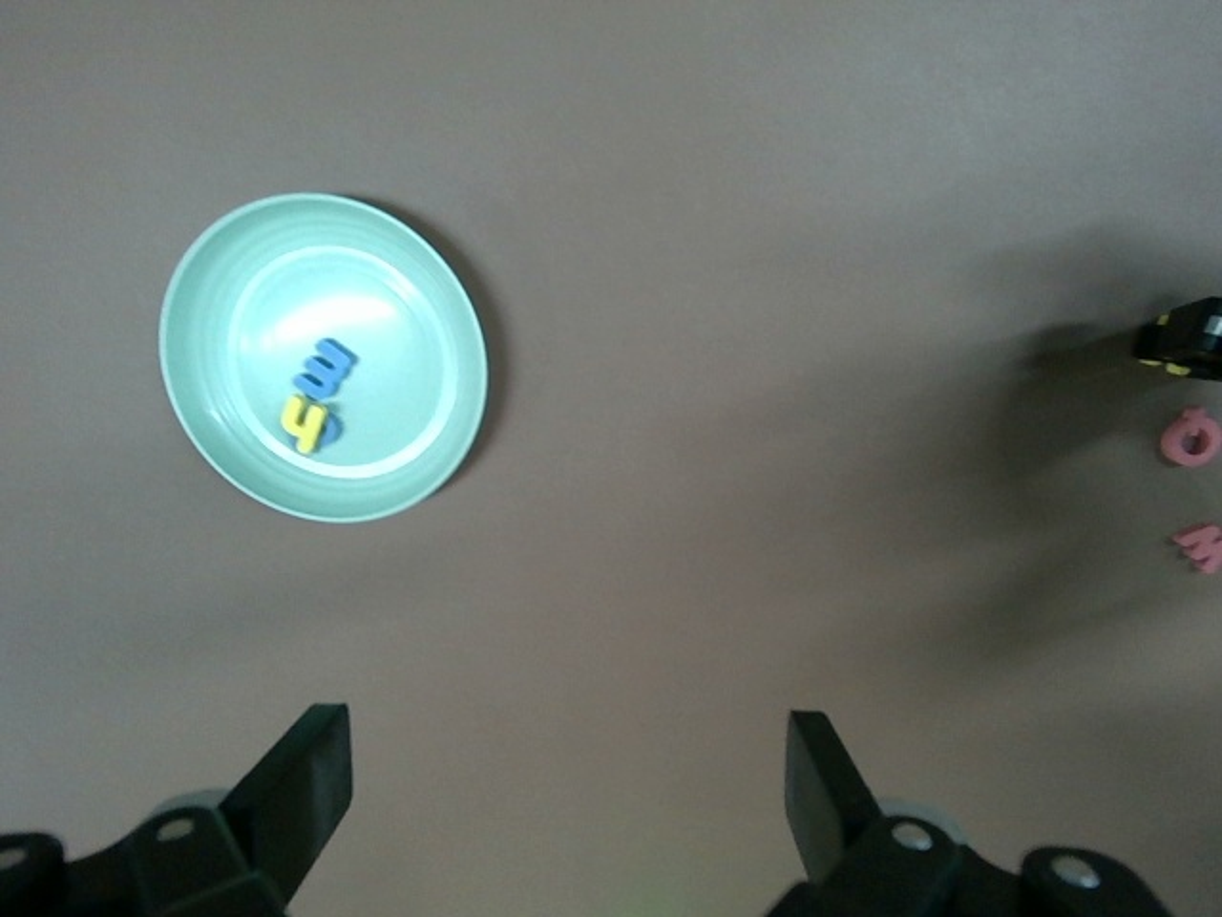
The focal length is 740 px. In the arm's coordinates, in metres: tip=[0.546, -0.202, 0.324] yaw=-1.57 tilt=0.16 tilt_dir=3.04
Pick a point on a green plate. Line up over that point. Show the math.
Green plate: pixel (442, 411)
Where the gripper would land: (608, 439)
Offset right in the image ≈ -0.105 m
Offset up in the image ≈ 0.022 m
Image right, in the arm's axes = (cos(yaw), sin(yaw)) = (cos(-1.57), sin(-1.57)) = (0.001, -1.000)
Image up, in the arm's axes = (-sin(yaw), cos(yaw)) = (1.000, 0.001)
Move = offset right × image right + offset up × image up = -0.105 × (0.001, -1.000) + 0.022 × (1.000, 0.001) = (0.022, 0.105) m
Goal = tip + move = (0.546, -0.202) + (0.022, 0.105) = (0.568, -0.097) m
Distance to move = √(0.022² + 0.105²) = 0.107 m
Lined up before the move (within 0.02 m)? 0.107 ≥ 0.02, so no
